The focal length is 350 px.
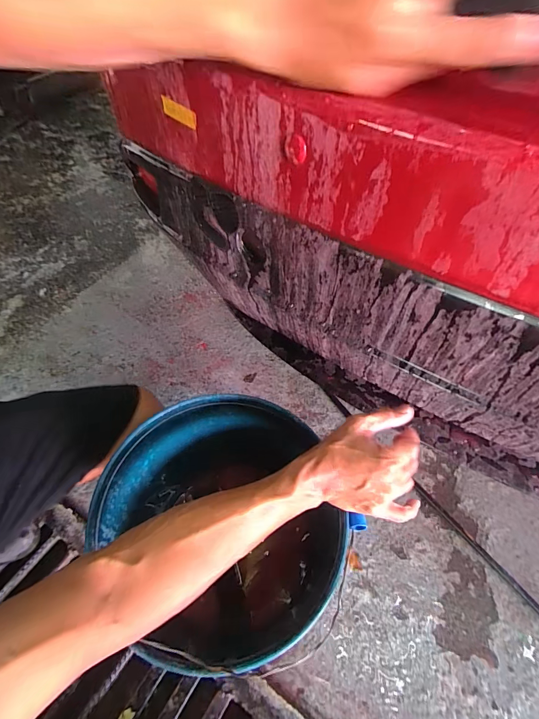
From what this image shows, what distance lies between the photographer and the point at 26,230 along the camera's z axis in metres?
1.369

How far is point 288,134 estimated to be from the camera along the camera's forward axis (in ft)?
1.058

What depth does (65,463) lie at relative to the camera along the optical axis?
1.773 feet

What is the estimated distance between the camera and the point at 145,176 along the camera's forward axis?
64.8 centimetres

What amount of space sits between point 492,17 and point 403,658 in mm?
793

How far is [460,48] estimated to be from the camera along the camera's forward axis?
22.5cm

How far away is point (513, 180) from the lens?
0.799ft

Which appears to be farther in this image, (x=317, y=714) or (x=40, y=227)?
(x=40, y=227)

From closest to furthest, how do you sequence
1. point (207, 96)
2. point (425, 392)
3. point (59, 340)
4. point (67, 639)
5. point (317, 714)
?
point (67, 639) → point (207, 96) → point (425, 392) → point (317, 714) → point (59, 340)

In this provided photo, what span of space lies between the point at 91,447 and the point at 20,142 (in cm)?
209.5

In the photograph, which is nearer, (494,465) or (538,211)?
(538,211)

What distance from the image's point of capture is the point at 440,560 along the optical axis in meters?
0.660

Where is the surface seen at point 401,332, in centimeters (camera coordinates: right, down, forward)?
(14.3, -2.8, 37.8)

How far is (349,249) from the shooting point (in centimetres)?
35.1

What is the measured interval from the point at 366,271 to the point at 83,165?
1.845m

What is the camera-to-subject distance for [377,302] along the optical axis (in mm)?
370

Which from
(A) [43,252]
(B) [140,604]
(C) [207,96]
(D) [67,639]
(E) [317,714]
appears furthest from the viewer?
(A) [43,252]

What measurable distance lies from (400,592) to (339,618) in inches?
4.93

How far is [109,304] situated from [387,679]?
1.113 m

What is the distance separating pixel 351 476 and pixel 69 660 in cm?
28.3

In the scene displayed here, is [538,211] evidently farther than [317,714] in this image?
No

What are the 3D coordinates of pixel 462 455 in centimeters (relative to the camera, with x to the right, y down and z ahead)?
(26.4, 13.3, 46.6)

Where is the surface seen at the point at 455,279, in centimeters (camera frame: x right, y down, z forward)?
(16.5, -7.0, 31.0)
